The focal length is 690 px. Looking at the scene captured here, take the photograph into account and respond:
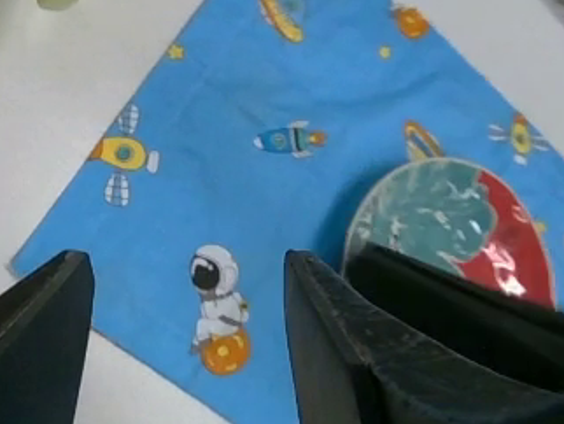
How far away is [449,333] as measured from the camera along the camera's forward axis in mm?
223

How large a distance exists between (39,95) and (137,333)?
0.521 feet

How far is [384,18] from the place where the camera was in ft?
1.82

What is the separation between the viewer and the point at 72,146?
1.351 feet

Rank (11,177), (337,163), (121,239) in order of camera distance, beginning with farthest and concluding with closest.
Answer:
1. (337,163)
2. (121,239)
3. (11,177)

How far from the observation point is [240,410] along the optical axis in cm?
45.4

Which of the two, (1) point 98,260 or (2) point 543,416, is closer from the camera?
(2) point 543,416

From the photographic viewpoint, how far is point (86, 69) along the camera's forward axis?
0.42 m

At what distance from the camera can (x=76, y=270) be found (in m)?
0.13

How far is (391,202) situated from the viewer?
0.52 metres

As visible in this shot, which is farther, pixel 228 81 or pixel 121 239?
pixel 228 81

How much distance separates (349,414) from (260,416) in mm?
396

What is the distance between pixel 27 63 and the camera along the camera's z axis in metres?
0.40

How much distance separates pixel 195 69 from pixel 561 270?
37.5 cm

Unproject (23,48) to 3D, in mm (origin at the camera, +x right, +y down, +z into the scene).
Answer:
(-158, -100, 401)

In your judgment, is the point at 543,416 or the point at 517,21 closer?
the point at 543,416

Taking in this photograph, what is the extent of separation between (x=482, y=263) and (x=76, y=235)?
12.89 inches

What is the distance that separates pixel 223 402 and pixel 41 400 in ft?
1.17

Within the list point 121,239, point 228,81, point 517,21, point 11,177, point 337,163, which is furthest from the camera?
point 517,21

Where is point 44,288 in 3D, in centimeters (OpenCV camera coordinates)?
(-4.1, 1.3, 11.4)

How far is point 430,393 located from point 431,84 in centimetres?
52.4

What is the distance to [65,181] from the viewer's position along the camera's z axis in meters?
0.41

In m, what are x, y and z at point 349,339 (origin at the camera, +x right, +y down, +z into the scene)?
(0.009, 0.017, 0.095)
